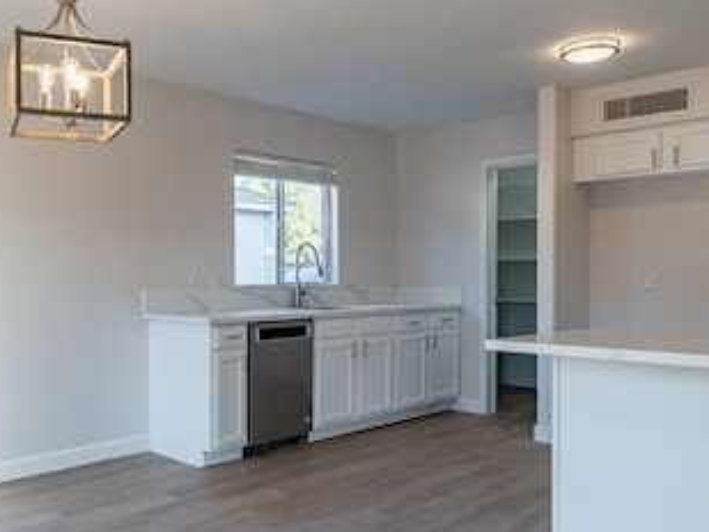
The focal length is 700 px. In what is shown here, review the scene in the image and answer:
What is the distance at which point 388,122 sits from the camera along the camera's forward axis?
20.4 feet

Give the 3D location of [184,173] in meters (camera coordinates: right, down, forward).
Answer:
(-1.19, -0.65, 4.75)

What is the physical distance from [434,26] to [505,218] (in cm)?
403

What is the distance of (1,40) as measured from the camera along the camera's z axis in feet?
11.9

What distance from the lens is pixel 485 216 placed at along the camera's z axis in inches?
243

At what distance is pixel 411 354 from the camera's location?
5748 millimetres

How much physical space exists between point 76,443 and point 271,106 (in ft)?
9.50

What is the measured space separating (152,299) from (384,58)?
2128mm

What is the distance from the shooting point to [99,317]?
13.9ft

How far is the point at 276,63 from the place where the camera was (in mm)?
4310

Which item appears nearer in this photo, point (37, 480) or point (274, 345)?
point (37, 480)

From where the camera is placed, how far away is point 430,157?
6.51m

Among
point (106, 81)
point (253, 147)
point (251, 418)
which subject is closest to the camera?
point (106, 81)

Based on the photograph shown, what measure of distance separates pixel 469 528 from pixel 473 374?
2.83 m

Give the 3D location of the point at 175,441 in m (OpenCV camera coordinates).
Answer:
(-1.15, 1.12, 4.36)

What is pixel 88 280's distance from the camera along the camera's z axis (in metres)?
4.16

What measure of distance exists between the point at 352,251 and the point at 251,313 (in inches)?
63.2

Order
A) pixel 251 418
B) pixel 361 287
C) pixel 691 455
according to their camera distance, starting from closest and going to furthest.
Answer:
pixel 691 455, pixel 251 418, pixel 361 287

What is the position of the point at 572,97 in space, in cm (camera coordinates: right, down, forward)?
(148, -119, 533)

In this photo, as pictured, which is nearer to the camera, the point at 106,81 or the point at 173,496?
the point at 106,81

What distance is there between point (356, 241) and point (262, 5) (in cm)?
311

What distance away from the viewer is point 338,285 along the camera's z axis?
20.0ft

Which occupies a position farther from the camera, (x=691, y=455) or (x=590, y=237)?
(x=590, y=237)
